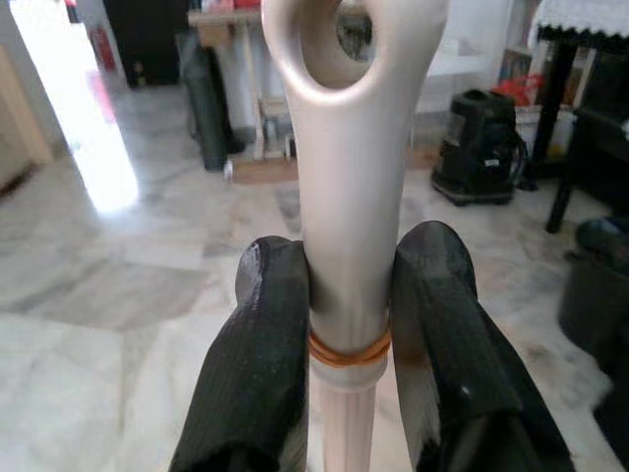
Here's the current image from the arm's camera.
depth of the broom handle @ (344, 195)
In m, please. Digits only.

0.078

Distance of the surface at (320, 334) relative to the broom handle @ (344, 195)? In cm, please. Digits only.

3.6

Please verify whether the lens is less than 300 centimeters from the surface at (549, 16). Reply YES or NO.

YES

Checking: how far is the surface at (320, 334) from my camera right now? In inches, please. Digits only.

3.8

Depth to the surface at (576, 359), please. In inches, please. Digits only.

39.4

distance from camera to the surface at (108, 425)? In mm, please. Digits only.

924

